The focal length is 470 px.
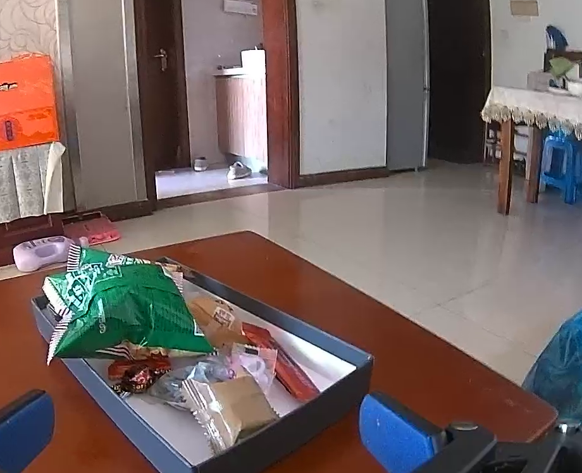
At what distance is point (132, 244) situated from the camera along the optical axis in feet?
7.05

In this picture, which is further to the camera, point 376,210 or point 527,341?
point 376,210

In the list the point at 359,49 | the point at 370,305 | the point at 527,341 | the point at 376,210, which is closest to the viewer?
the point at 370,305

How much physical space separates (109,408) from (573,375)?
95.5 cm

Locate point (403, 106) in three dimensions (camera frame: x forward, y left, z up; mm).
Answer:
(3718, -950, 1068)

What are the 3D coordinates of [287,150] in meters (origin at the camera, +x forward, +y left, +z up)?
(3.169, 0.015, 0.580)

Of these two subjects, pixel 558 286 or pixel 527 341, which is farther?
pixel 558 286

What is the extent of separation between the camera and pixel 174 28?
12.230 ft

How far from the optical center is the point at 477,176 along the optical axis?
4.02 meters

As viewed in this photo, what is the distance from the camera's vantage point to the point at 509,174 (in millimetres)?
2706

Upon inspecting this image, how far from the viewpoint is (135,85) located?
239.4 centimetres

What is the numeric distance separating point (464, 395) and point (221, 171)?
3635 mm

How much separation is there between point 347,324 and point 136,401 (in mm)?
246

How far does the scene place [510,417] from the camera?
0.35 m

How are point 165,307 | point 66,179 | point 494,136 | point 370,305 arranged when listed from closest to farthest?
point 165,307 < point 370,305 < point 66,179 < point 494,136

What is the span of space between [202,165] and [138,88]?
1.62 meters

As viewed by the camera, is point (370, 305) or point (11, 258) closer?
point (370, 305)

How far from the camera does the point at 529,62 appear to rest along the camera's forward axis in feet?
13.15

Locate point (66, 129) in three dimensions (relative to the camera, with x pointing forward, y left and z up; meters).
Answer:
(2.242, 1.157, 0.588)

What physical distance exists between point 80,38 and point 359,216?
1.80 metres

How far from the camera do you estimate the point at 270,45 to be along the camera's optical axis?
10.040 ft

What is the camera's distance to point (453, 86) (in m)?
4.67

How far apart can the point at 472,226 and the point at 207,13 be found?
2.91m
